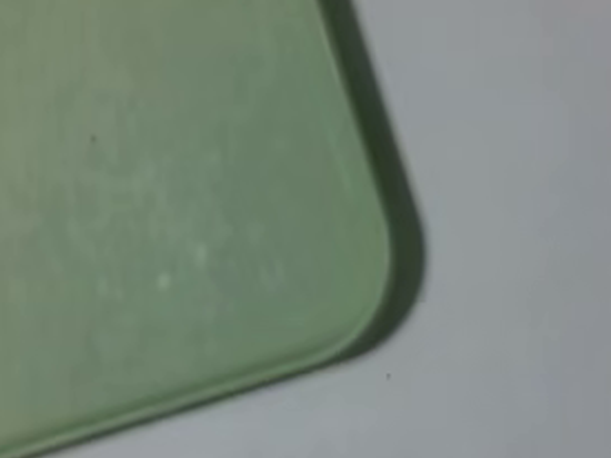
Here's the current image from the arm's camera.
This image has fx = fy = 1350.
<question>Along the viewing direction, how far away is point column 261, row 292? [m]</question>
<answer>0.408</answer>
<question>How far from the camera would you say point column 123, row 167 is? [m]</question>
<answer>0.423</answer>
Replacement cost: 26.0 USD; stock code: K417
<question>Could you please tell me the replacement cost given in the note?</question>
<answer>26.0 USD</answer>
<question>The tray located at column 1, row 112 is how far from the camera? [m]</question>
<answer>0.436</answer>
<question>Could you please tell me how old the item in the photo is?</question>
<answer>I'm sorry, but I can't tell its age from the photo.</answer>
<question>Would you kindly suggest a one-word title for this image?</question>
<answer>Corner</answer>
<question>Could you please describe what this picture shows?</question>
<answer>It is a slightly blurry close-up of the rounded corner of a flat green object with a raised or darker edge, lying on a plain pale grey surface.</answer>
<question>Looking at this photo, what's the depth of point column 574, row 36? [m]</question>
<answer>0.381</answer>
